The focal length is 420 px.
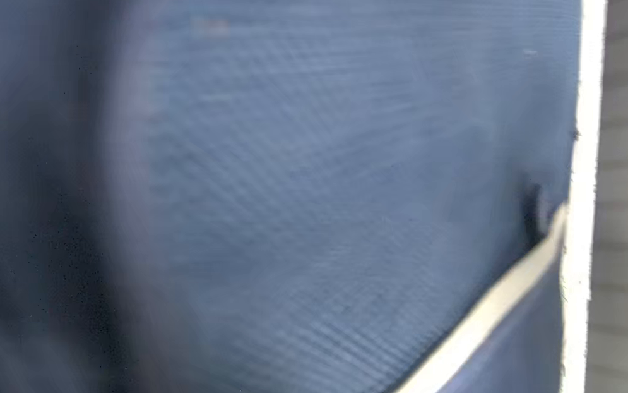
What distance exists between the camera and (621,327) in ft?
2.102

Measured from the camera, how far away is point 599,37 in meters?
0.640

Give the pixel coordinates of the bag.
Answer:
[319, 154]

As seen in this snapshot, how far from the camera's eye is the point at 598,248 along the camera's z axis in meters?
0.675

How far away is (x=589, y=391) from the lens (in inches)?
25.77

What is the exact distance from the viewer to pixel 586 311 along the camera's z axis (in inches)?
24.08
